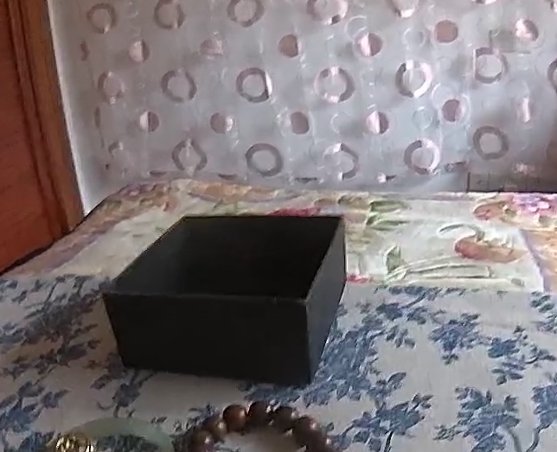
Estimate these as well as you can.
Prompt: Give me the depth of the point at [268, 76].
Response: 214.2 centimetres

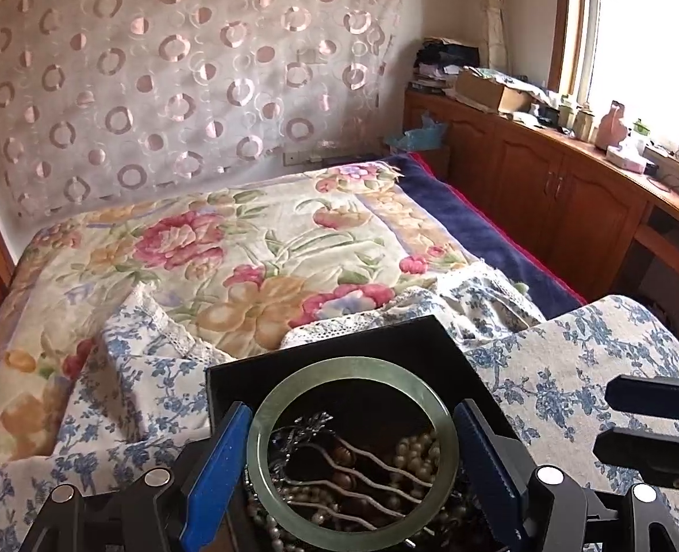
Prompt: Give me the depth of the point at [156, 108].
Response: 147.1 centimetres

